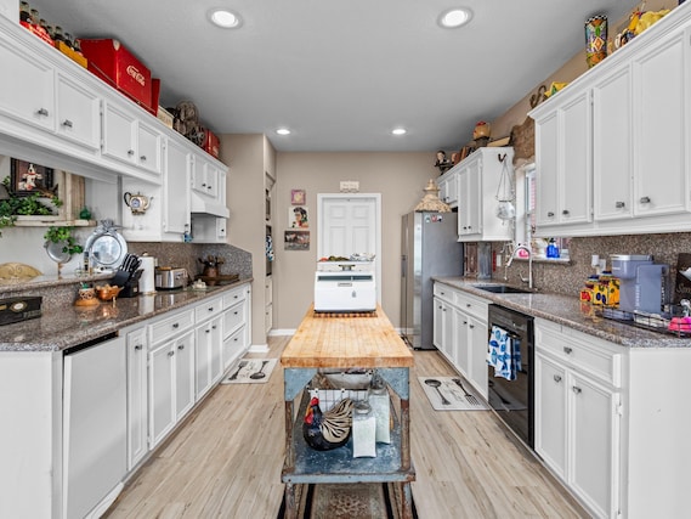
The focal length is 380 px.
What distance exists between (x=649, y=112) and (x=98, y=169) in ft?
10.5

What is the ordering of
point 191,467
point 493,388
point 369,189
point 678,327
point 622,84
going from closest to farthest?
point 678,327 < point 622,84 < point 191,467 < point 493,388 < point 369,189

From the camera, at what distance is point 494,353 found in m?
2.63

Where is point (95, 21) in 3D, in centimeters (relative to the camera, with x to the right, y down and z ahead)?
(-155, -148, 238)

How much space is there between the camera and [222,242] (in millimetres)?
4588

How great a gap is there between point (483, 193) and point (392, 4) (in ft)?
6.96

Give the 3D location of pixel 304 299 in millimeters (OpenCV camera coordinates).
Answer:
(-588, 571, 5461)

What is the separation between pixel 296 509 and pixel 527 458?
1.46 metres

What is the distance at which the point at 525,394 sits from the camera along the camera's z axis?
2302mm

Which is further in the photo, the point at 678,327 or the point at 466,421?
the point at 466,421

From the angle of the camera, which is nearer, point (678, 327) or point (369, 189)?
point (678, 327)

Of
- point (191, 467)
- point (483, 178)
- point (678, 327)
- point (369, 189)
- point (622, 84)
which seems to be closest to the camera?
point (678, 327)

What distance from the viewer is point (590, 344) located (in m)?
1.72

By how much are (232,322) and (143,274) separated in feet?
3.80

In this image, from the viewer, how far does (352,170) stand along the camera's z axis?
550cm

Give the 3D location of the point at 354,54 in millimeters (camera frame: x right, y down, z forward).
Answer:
(63, -1492, 2764)

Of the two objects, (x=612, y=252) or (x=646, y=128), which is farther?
(x=612, y=252)

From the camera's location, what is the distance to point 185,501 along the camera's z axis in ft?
6.51

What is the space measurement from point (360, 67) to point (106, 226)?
89.0 inches

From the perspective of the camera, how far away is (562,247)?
2945 mm

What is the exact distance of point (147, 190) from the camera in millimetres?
3069

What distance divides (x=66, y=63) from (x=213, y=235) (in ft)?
8.37

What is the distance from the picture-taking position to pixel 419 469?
7.33ft
